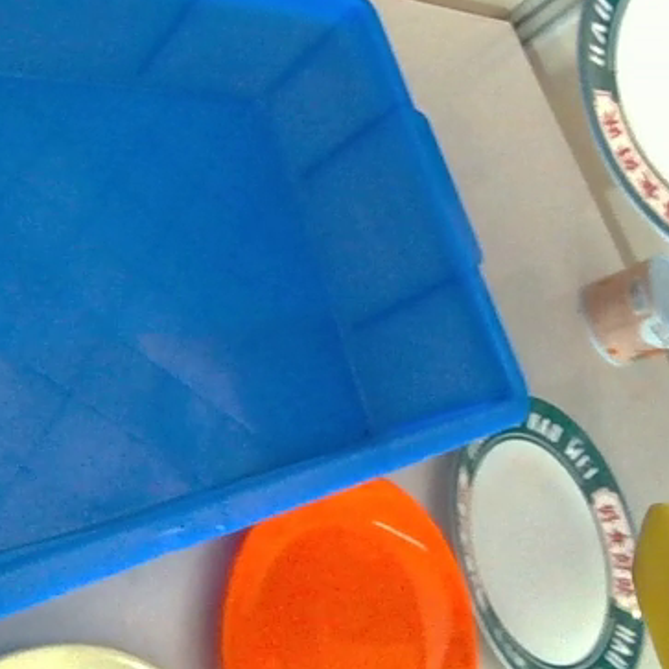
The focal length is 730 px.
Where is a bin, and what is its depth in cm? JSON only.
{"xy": [428, 201], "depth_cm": 36.3}
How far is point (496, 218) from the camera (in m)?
0.57
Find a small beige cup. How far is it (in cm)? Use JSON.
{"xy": [640, 312], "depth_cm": 55.4}
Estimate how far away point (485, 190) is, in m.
0.58
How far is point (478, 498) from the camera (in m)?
0.43
